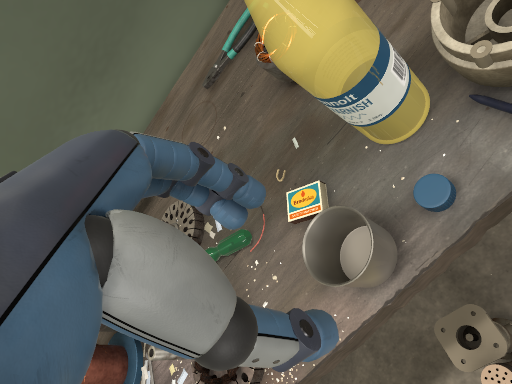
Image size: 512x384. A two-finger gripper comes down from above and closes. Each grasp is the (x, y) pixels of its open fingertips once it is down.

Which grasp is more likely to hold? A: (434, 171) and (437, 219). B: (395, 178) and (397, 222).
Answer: A

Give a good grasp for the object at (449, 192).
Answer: [[416, 217], [458, 171]]

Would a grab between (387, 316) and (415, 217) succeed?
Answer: No

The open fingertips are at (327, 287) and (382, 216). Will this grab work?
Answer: Yes

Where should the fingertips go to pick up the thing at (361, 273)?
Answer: [[338, 294], [365, 206]]

